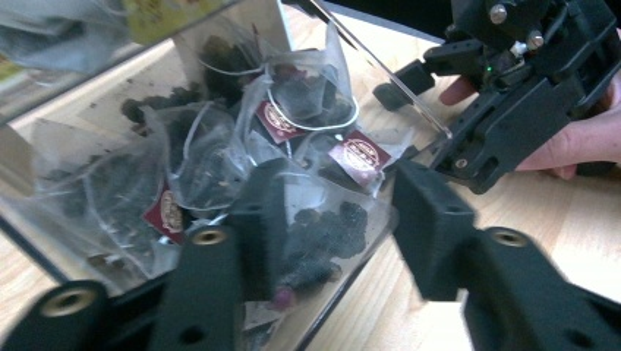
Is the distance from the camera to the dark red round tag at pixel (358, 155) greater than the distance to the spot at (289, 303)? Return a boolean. true
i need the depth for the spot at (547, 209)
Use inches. 7.5 inches
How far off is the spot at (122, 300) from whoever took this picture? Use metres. 0.061 metres
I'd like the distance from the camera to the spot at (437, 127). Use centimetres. 17.4 centimetres
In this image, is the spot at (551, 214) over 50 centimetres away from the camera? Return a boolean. false
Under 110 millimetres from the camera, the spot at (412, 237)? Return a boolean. true
